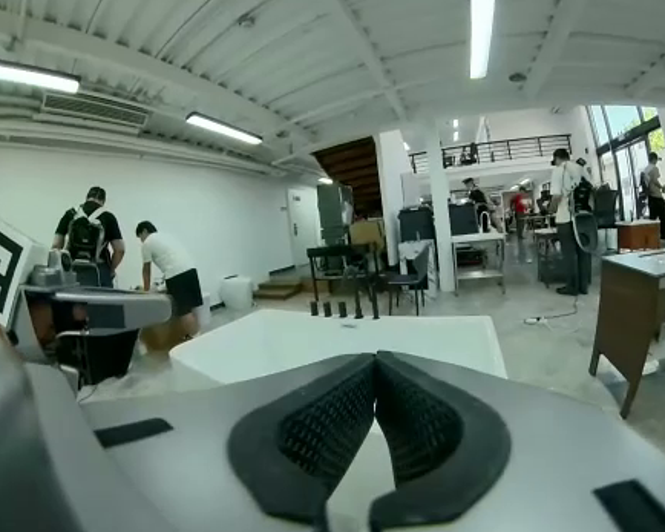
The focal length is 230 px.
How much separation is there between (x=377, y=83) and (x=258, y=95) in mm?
1523

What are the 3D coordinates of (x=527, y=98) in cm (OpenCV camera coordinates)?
(272.5, -237.7, 203.4)

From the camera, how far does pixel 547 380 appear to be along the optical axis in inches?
38.98

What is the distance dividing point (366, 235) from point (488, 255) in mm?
1994

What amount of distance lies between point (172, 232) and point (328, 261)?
8.222 feet

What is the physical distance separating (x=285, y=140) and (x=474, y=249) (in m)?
3.668

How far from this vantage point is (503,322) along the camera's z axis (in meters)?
1.845

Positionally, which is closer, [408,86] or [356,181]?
[408,86]

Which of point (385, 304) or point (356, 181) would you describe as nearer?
point (385, 304)

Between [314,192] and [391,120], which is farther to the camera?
[314,192]

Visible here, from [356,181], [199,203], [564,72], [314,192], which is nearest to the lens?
[564,72]

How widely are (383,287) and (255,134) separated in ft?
9.784

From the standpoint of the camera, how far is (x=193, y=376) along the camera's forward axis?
3.048ft

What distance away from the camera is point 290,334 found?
140.7 centimetres

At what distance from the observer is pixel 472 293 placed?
278.5cm

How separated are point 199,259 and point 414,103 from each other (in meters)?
4.186

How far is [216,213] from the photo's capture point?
3.884 m

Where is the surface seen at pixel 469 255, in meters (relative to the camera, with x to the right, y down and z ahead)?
(2.135, -0.131, 3.208)

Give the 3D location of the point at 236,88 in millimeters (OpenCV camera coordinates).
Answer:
(-1228, -2033, 2240)

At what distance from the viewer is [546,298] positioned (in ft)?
6.725

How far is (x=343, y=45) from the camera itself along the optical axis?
5.398 ft

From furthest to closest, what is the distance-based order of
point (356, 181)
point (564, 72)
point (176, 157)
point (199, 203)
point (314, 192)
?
point (314, 192) > point (356, 181) > point (199, 203) > point (176, 157) > point (564, 72)

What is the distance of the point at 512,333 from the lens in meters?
1.623
